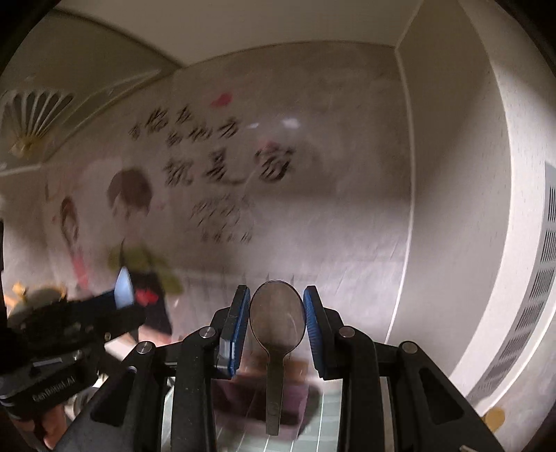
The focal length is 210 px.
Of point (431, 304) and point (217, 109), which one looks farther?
point (217, 109)

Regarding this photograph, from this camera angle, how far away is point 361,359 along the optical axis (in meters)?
0.059

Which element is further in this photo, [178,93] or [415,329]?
[178,93]

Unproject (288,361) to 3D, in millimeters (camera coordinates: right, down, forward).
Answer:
(23, 257, 385)

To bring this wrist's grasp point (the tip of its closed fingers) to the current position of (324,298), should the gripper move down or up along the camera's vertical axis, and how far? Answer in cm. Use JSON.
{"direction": "down", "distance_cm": 6.6}

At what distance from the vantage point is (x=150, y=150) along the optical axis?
1.078ft

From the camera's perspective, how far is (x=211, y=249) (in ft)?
1.151

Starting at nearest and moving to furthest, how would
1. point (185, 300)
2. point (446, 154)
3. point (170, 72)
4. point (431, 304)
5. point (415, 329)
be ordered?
point (446, 154)
point (431, 304)
point (415, 329)
point (170, 72)
point (185, 300)

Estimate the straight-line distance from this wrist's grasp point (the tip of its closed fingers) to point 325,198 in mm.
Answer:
198

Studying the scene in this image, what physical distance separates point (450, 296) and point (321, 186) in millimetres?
218

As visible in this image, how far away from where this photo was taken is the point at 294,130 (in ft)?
0.906

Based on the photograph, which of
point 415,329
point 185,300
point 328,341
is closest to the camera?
point 328,341

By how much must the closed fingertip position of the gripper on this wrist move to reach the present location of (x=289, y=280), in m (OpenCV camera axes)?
(0.019, 0.035, 0.207)

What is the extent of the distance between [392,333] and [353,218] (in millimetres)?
224

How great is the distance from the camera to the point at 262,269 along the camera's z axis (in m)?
0.341

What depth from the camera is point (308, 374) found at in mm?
384

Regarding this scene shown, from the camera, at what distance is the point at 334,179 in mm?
284

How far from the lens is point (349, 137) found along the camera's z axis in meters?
0.264

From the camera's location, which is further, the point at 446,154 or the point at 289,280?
the point at 289,280

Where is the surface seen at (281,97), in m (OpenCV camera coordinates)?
(0.007, -0.202, 0.266)

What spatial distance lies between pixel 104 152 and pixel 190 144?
276mm

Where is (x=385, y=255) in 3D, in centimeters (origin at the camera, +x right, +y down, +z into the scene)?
(16.4, 2.9, 29.5)

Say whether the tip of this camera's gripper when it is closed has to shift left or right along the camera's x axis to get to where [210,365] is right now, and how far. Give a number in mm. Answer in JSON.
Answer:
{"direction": "left", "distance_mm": 25}

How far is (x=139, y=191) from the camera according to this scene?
1.165ft

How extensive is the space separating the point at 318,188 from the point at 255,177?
93 mm

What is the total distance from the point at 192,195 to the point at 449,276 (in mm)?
377

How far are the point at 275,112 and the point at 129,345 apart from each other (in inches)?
29.01
